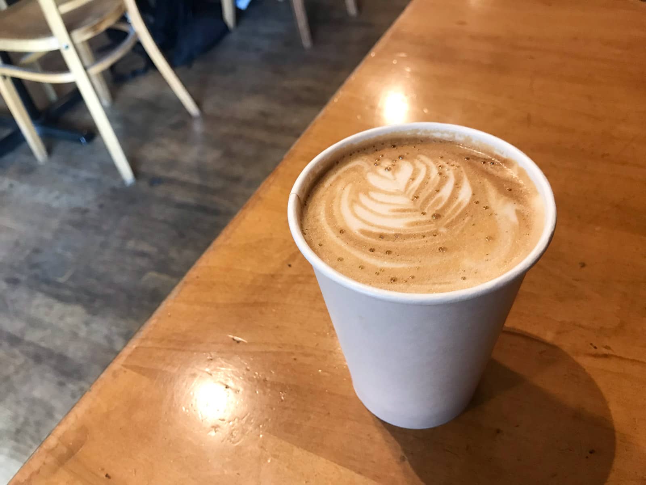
How far away from the viewer does the white paper cup at <416, 327> sit? I need it in millimeters. Digits only.
230
What depth would a depth sensor at the camera report for the spot at pixel <432, 353>? I need it in millimeters. Digits only.
242
I need to know which of the spot at pixel <575, 287> and the spot at pixel <354, 203> is farther from the camera.
spot at pixel <575, 287>
camera to the spot at pixel <250, 318> distance pls
I need it in millimeters. Digits only.
327
